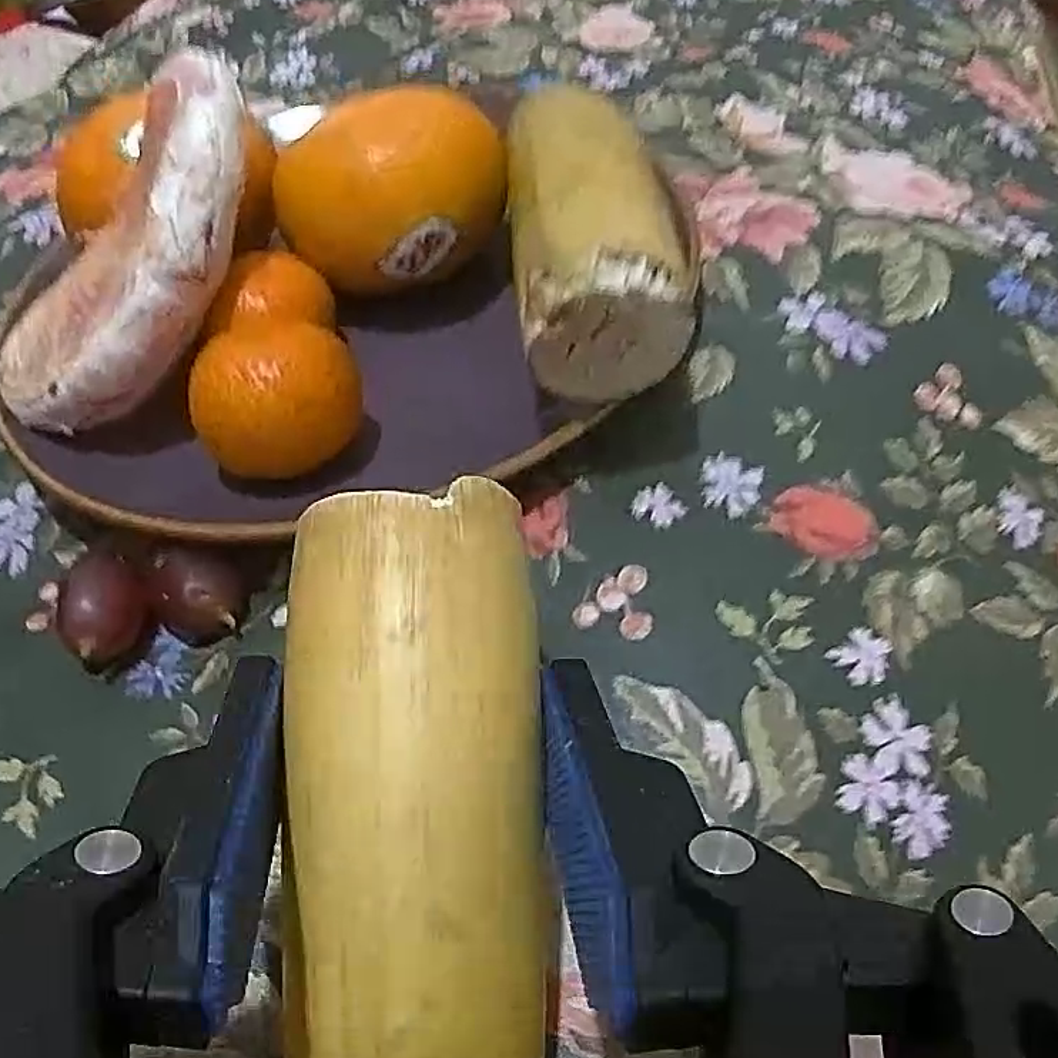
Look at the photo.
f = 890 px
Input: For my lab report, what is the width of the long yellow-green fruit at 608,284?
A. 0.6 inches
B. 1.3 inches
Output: B.
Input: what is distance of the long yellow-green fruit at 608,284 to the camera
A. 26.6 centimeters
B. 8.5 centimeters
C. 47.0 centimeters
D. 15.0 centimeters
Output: D.
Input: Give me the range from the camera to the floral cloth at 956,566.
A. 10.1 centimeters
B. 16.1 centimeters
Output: B.
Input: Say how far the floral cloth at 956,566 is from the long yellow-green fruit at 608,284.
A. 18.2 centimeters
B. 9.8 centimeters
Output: B.
